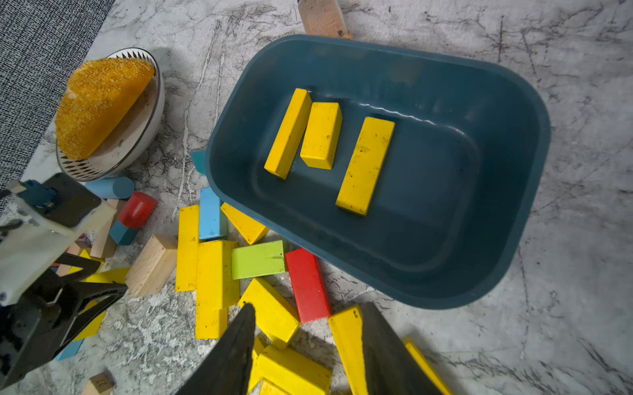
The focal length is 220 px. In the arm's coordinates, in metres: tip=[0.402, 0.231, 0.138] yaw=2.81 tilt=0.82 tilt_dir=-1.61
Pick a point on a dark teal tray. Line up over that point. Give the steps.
Dark teal tray: at (497, 204)
Going straight down, the gripper lands at: (347, 291)
Offset right in the picture ≈ 0.113 m
Offset up in the picture ≈ 0.060 m
Picture right, in the arm's axes = (cos(yaw), sin(yaw)) = (cos(2.81), sin(2.81)) = (-0.946, 0.326)
Picture up, in the arm's axes = (-sin(yaw), cos(yaw)) = (-0.326, -0.946)
Move = offset right × picture right + offset up × picture up = 0.113 × (-0.946, 0.326) + 0.060 × (-0.326, -0.946) = (-0.126, -0.020) m
Target = tip + move = (0.402, 0.231) + (-0.126, -0.020) = (0.276, 0.211) m
Length of the move = √((-0.126)² + (-0.020)²) = 0.128 m
Lined up before the move (within 0.02 m)? 0.128 ≥ 0.02, so no
